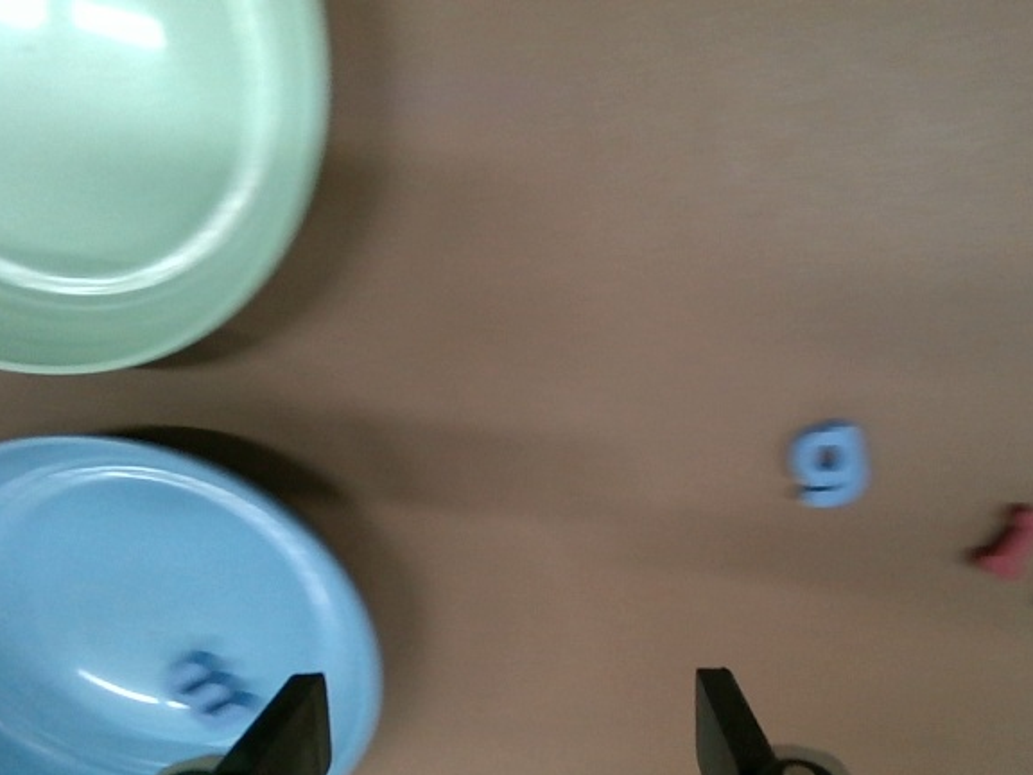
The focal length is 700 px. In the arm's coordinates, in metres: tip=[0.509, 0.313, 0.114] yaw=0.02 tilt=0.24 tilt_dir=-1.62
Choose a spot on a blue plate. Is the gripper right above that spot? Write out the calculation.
Blue plate: at (90, 592)
Going straight down, the gripper lands at: (533, 485)
Error right in the image ≈ -0.180 m
Error up in the image ≈ -0.042 m
Image right, in the arm's axes = (cos(yaw), sin(yaw)) = (cos(0.02), sin(0.02)) = (1.000, 0.020)
Image up, in the arm's axes = (-sin(yaw), cos(yaw)) = (-0.020, 1.000)
Move = error right * image right + error up * image up = -0.180 * (1.000, 0.020) + (-0.042) * (-0.020, 1.000) = (-0.179, -0.046) m
Target = tip + move = (0.509, 0.313) + (-0.179, -0.046) = (0.330, 0.267) m
Distance to move = sqrt((-0.179)^2 + (-0.046)^2) = 0.185 m
Lined up (within 0.02 m)? 0.185 >= 0.02, so no
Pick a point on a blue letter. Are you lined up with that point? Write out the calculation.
Blue letter: at (208, 680)
Going straight down, the gripper lands at: (533, 485)
Error right in the image ≈ -0.138 m
Error up in the image ≈ -0.084 m
Image right, in the arm's axes = (cos(yaw), sin(yaw)) = (cos(0.02), sin(0.02)) = (1.000, 0.020)
Image up, in the arm's axes = (-sin(yaw), cos(yaw)) = (-0.020, 1.000)
Move = error right * image right + error up * image up = -0.138 * (1.000, 0.020) + (-0.084) * (-0.020, 1.000) = (-0.136, -0.087) m
Target = tip + move = (0.509, 0.313) + (-0.136, -0.087) = (0.373, 0.226) m
Distance to move = sqrt((-0.136)^2 + (-0.087)^2) = 0.161 m
Lined up (within 0.02 m)? 0.161 >= 0.02, so no
